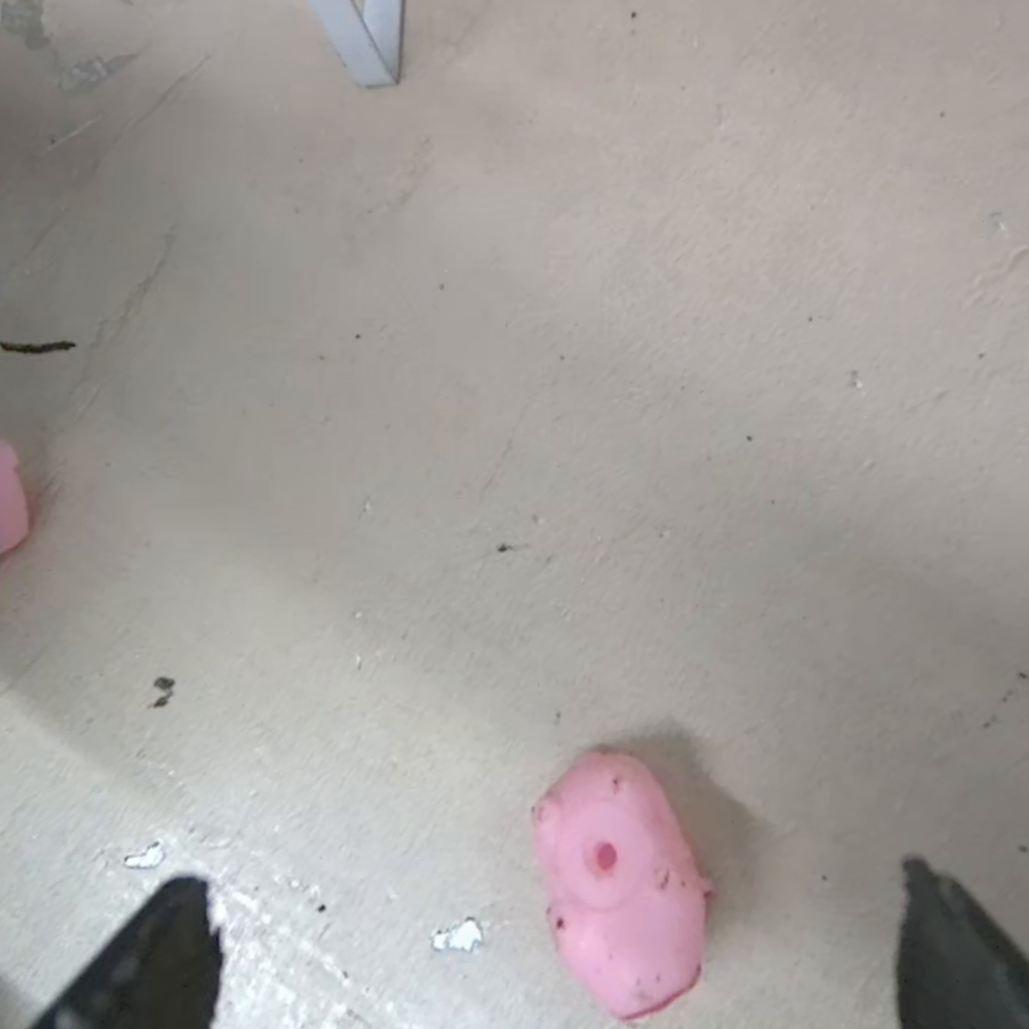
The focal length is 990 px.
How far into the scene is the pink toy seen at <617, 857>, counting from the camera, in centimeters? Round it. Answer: 20 cm
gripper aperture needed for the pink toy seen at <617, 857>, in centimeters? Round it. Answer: 3 cm
